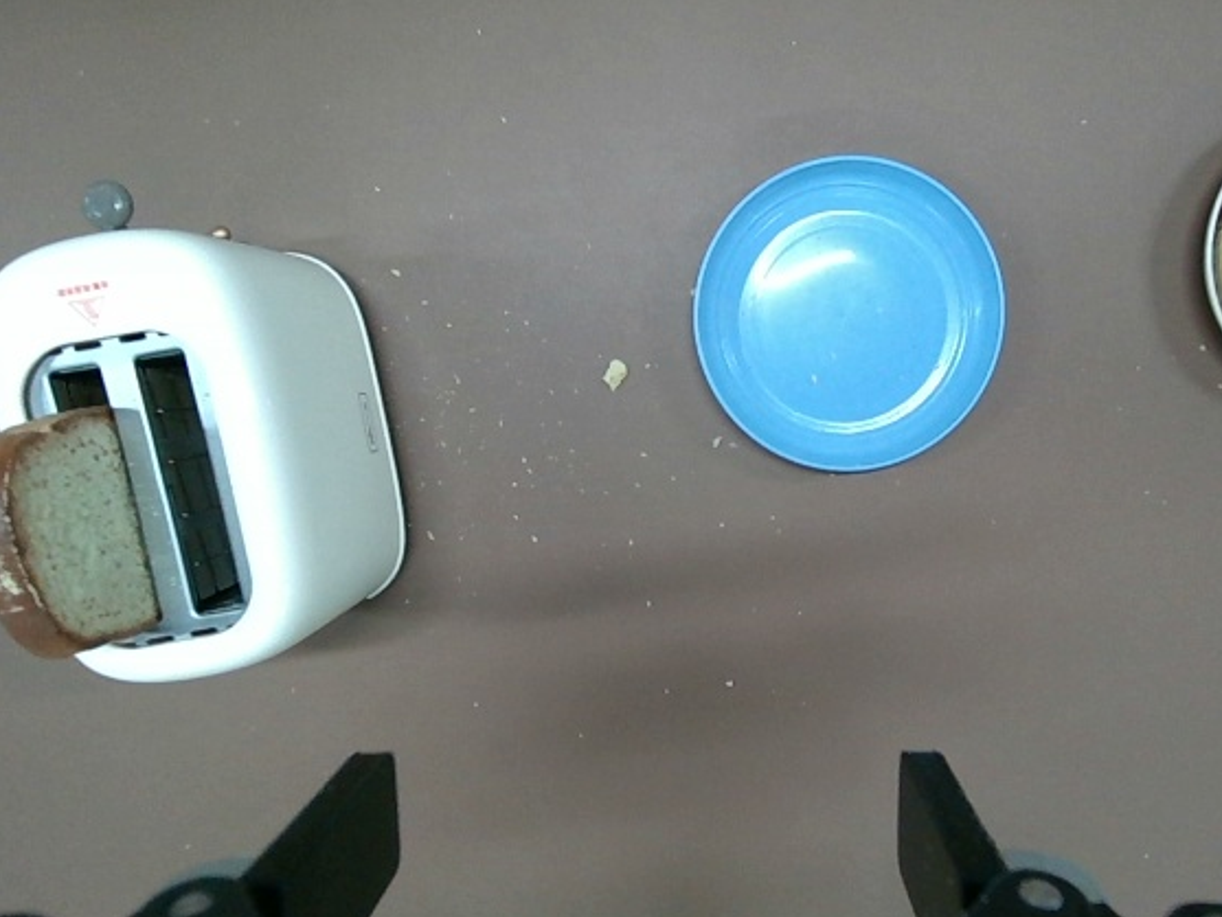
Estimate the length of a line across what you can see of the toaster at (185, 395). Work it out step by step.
Real span ≈ 21.3 cm
Edges: (149, 230), (245, 663)
Apparent span = √((245 − 149)² + (663 − 230)²) = 444 px
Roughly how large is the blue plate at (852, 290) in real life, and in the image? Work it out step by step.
Real span ≈ 19.9 cm
Edges: (738, 425), (960, 203)
Apparent span = √((960 − 738)² + (425 − 203)²) = 314 px
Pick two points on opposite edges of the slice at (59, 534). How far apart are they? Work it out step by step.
Real span ≈ 10.1 cm
Edges: (34, 422), (86, 648)
Apparent span = √((86 − 34)² + (648 − 422)²) = 232 px
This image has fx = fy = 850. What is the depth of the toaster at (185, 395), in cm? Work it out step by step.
Depth = focal length × real span / apparent span = 850 × 21.3 / 444 = 40.8 cm
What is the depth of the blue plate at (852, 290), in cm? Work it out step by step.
Depth = focal length × real span / apparent span = 850 × 19.9 / 314 = 53.9 cm
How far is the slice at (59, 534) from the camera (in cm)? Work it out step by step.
Depth = focal length × real span / apparent span = 850 × 10.1 / 232 = 37.0 cm
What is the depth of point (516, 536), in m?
0.58
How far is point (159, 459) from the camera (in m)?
0.41
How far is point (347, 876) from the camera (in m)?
0.13
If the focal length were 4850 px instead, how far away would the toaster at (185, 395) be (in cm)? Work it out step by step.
Depth = focal length × real span / apparent span = 4850 × 21.3 / 444 = 232.7 cm
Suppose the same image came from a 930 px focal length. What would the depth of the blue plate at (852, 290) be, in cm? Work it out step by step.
Depth = focal length × real span / apparent span = 930 × 19.9 / 314 = 58.9 cm
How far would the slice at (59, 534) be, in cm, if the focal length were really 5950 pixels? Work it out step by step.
Depth = focal length × real span / apparent span = 5950 × 10.1 / 232 = 259.0 cm
